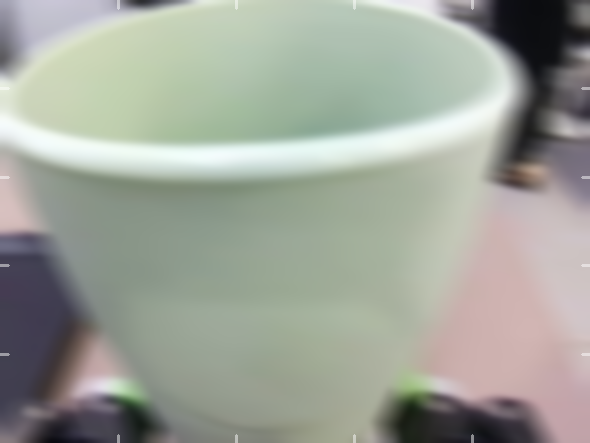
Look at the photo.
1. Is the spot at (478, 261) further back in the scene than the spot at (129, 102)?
yes
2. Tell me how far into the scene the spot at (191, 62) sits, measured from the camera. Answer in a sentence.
The z-distance from the camera to the spot at (191, 62) is 101 mm.
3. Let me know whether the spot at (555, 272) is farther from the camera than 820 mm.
yes
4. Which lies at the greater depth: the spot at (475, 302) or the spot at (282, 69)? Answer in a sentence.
From the camera's viewpoint, the farther of the spot at (475, 302) and the spot at (282, 69) is the spot at (475, 302).
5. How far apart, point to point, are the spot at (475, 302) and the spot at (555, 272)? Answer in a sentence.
Going straight from the spot at (475, 302) to the spot at (555, 272) covers 1485 mm.
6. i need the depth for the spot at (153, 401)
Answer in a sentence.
The estimated depth of the spot at (153, 401) from the camera is 79 mm.
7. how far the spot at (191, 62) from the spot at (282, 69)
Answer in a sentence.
From the spot at (191, 62) to the spot at (282, 69) it is 23 mm.
